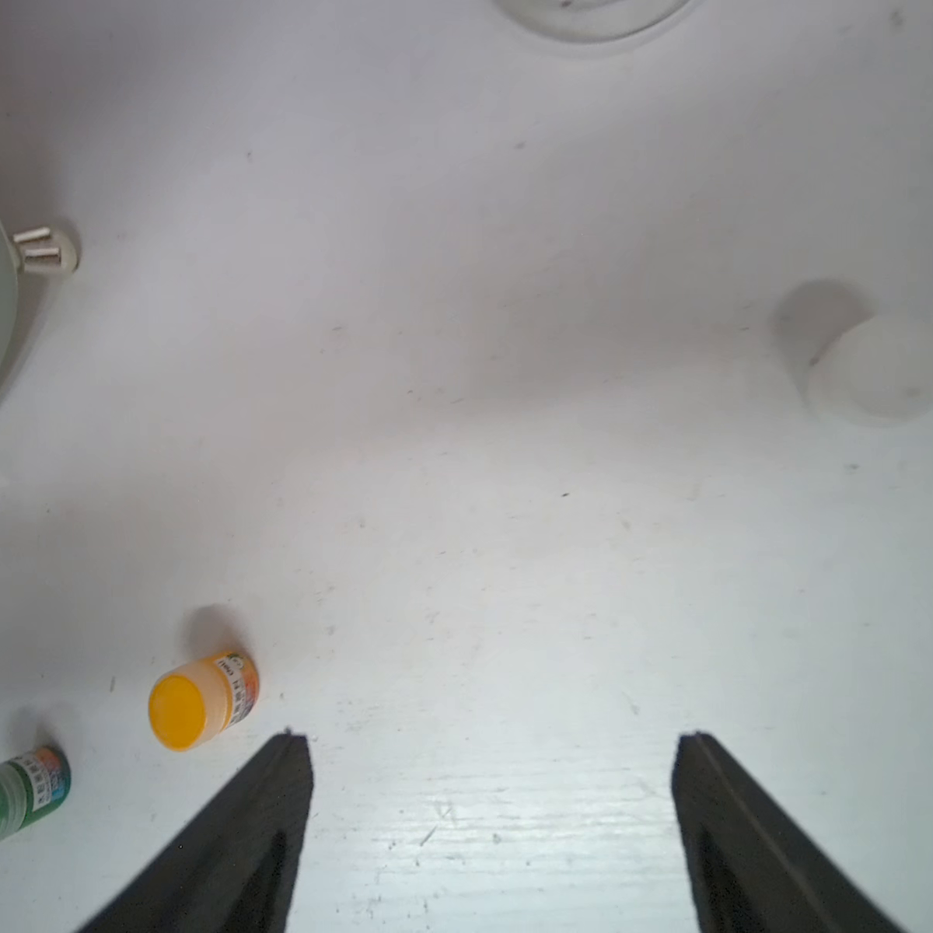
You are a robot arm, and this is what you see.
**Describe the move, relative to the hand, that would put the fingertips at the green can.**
Left 24.0 cm, down 16.9 cm and forward 10.0 cm.

